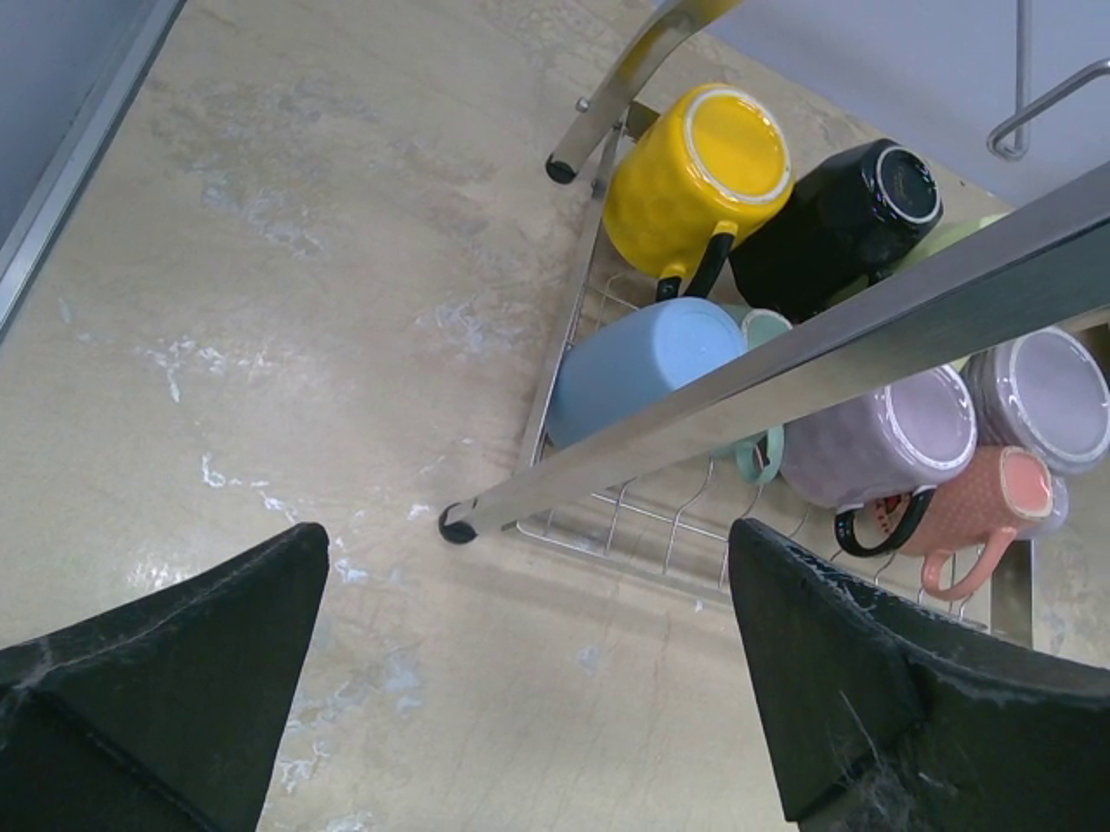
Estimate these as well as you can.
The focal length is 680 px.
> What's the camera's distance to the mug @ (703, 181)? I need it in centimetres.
35.3 centimetres.
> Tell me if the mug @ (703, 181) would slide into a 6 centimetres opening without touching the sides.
No.
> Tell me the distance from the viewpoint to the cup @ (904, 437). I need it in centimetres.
36.2 centimetres.
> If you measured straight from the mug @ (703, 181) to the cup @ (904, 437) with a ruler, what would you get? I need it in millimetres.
175 millimetres.
